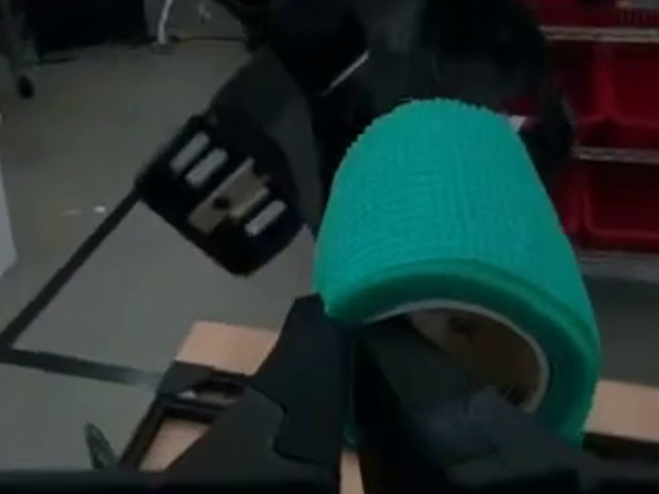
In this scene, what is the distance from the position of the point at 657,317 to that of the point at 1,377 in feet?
6.804

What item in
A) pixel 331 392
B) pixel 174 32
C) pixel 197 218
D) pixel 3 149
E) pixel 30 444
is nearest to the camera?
pixel 331 392

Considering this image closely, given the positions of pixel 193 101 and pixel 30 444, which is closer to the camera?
pixel 30 444

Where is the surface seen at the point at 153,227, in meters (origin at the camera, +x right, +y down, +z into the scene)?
(-0.718, -0.082, 2.714)

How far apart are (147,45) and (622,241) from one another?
12.641 ft

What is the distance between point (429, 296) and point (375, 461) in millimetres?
23

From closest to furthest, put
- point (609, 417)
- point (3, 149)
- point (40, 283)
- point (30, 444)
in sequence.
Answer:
point (609, 417), point (30, 444), point (40, 283), point (3, 149)

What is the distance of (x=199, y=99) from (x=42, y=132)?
920 millimetres

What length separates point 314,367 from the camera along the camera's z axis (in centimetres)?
8.0

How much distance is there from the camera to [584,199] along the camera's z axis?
208.4cm

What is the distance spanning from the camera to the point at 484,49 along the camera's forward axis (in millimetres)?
182

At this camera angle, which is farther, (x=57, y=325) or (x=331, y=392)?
(x=57, y=325)

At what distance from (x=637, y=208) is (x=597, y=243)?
175 millimetres

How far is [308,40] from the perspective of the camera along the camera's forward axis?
0.198 meters

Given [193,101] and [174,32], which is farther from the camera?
[174,32]

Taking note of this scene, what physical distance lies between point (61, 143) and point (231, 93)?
3.540 meters

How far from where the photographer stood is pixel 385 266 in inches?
3.75

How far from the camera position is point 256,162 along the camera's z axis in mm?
221

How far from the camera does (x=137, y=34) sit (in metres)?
4.706

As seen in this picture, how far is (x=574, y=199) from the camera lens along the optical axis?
2.095m

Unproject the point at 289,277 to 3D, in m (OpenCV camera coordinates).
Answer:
(-0.148, 0.107, 2.446)

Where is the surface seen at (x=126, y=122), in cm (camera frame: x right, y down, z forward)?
(-113.4, -69.4, 367.5)

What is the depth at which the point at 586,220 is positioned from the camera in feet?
6.766
